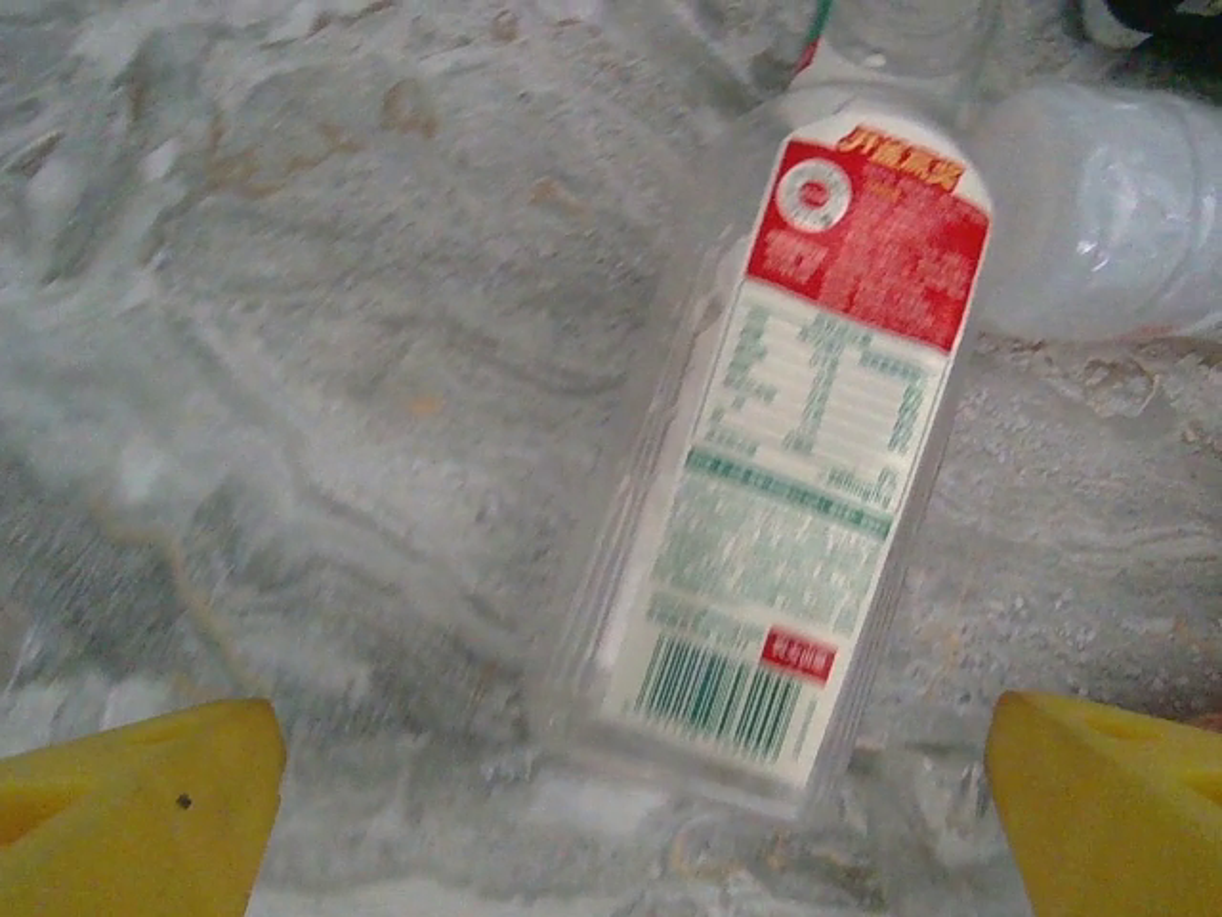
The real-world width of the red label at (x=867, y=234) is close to 4.0 cm.
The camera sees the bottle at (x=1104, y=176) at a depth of 14.4 cm.
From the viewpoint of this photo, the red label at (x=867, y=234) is 13.4 cm away.
